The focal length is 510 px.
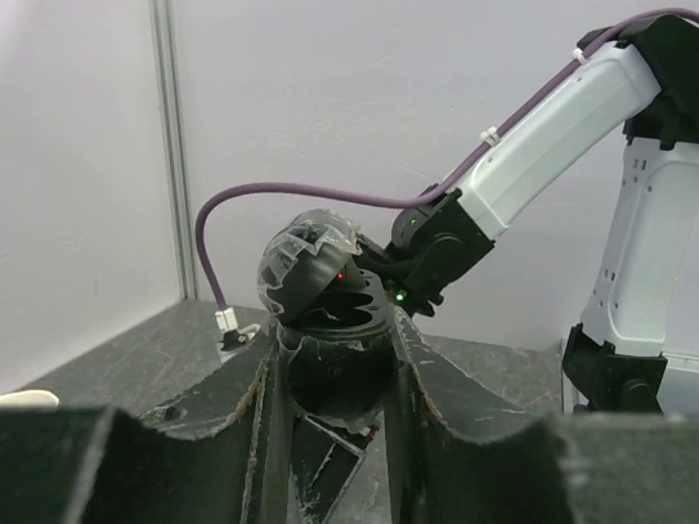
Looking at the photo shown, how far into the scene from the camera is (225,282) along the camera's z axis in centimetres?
102.8

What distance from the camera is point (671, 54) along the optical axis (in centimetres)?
37.0

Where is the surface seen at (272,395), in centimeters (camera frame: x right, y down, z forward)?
(-1.4, 2.5, 9.3)

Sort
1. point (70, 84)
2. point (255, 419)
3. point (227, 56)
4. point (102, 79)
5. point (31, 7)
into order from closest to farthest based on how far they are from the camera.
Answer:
point (255, 419) → point (31, 7) → point (70, 84) → point (102, 79) → point (227, 56)

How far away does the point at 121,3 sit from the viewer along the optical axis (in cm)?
82.8

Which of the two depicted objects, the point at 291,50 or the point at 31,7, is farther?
the point at 291,50

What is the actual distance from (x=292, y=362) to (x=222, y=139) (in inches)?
34.88

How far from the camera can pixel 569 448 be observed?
0.108 ft

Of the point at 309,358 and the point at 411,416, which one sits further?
the point at 309,358

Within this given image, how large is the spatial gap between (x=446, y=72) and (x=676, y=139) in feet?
1.399

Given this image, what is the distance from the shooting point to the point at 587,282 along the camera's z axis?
2.558ft

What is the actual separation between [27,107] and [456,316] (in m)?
0.728

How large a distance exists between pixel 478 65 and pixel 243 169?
452mm

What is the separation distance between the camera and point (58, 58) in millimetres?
735

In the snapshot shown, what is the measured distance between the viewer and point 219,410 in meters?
0.078

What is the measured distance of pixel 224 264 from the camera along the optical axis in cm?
101.6

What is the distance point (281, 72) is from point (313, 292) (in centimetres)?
80.9

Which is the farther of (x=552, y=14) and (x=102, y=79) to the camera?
(x=102, y=79)

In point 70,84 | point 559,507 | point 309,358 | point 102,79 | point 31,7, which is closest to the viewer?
point 559,507

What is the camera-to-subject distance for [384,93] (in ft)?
2.649

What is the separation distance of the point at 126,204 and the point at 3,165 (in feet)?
0.743

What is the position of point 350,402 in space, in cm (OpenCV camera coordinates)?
(0.0, 3.5, 12.5)

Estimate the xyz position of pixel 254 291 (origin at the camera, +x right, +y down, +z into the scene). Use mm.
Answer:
(-190, 59, 1008)
